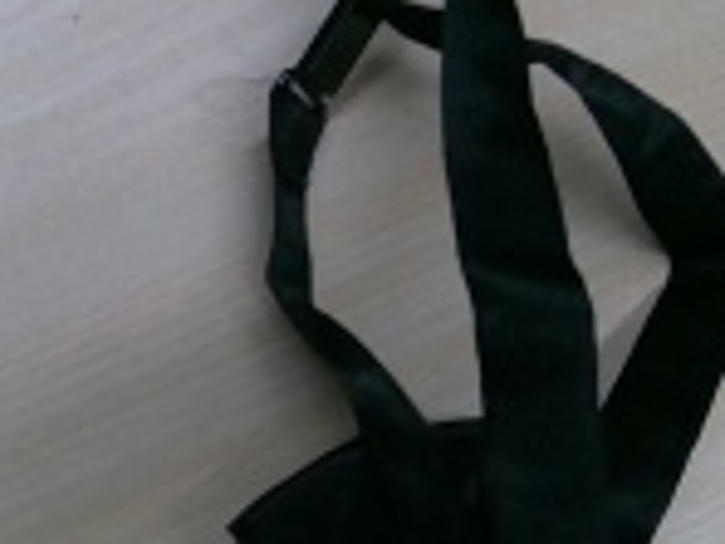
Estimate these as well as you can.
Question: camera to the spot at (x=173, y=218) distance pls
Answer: 18.0 centimeters.

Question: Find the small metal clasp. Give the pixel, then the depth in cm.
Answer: (x=296, y=90), 18.0 centimeters

